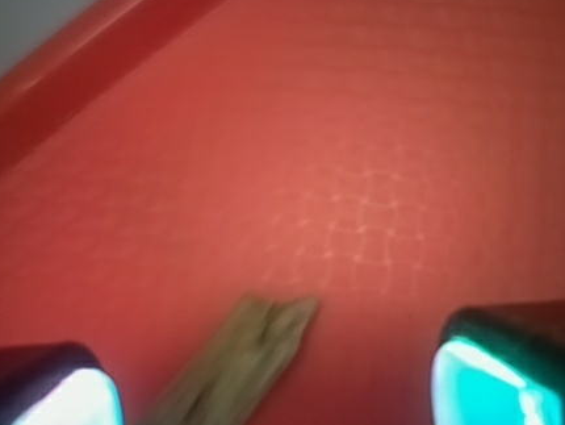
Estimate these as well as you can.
**How far does the spot at (205, 304) lie from the point of view of this shot in centimeters?**
about 12.4 centimetres

**Range to the spot at (490, 229) in centimeters?**
about 12.2 centimetres

**Report the depth value at the spot at (480, 240). (in centimeters)**
about 12.2 centimetres

**Depth of the spot at (457, 224) from the viewer in centimeters?**
about 12.3 centimetres

**I want to know how far the spot at (360, 92) is from the camera. (in centimeters)**
about 13.0 centimetres

**At what distance from the camera does the spot at (346, 358) appear in centimeters?**
about 11.9 centimetres

